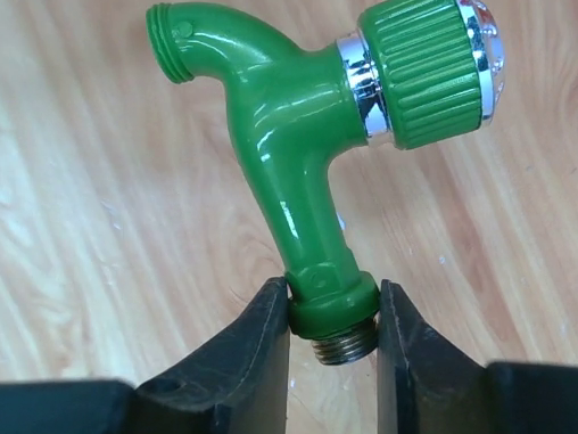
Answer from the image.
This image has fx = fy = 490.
(1) how much deeper in the frame is pixel (x=106, y=51) than pixel (x=391, y=129)
Report lengths in meters.
Solution: 0.107 metres more distance.
(2) Distance between pixel (x=341, y=170) and pixel (x=93, y=377) please
Report lengths in meters.
Solution: Close to 0.145 metres.
(3) Let me check the distance from pixel (x=139, y=101) to pixel (x=391, y=129). Report lengths in meters.
Solution: My estimate is 0.143 metres.
